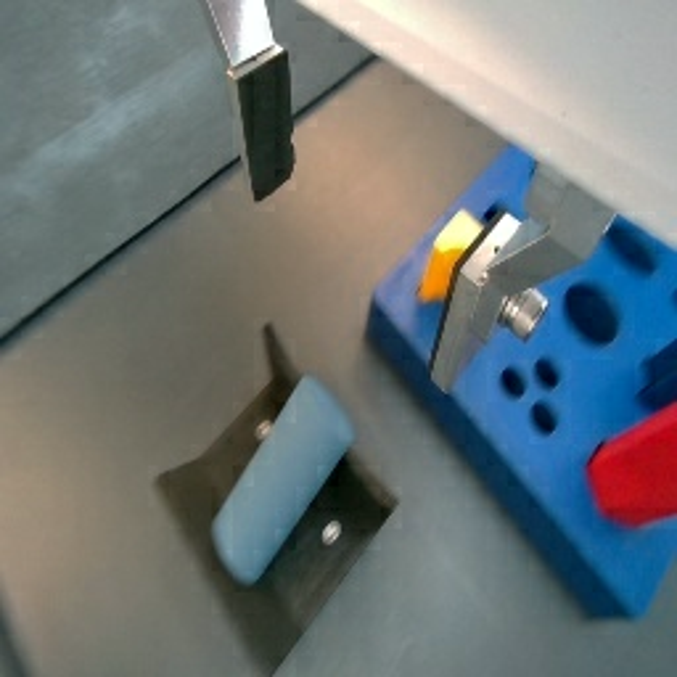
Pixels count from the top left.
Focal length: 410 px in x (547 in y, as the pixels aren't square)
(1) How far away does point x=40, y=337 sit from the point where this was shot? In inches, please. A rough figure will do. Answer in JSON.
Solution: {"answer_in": 14}
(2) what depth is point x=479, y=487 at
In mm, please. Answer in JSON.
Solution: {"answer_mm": 316}
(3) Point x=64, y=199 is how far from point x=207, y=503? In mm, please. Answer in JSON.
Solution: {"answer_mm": 231}
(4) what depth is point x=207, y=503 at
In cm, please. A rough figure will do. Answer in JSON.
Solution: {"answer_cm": 29}
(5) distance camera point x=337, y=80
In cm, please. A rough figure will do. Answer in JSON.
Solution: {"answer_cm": 46}
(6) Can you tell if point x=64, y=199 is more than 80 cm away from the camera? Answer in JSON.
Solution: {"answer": false}
